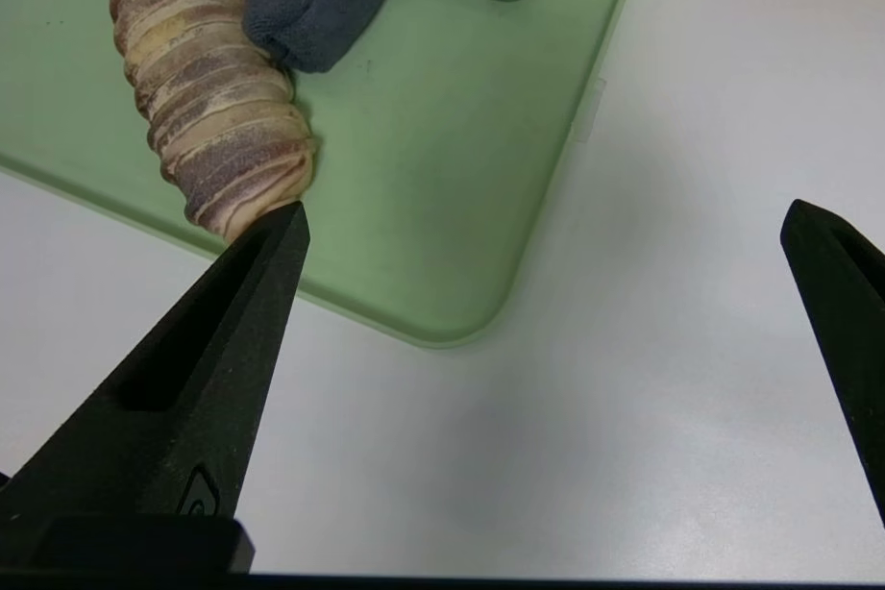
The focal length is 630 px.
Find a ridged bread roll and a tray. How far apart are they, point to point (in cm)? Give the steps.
Ridged bread roll: pixel (230, 141), depth ≈ 26.6 cm
Tray: pixel (443, 106), depth ≈ 29.5 cm
Difference in the image plane ≈ 9.2 cm
Depth difference = 29.5 - 26.6 = 2.9 cm
Distance = √(difference in the image plane² + depth difference²) = √(9.2² + 2.9²) = 9.6 cm
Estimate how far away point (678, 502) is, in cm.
25.5
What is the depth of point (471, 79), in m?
0.29
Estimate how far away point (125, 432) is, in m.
0.07
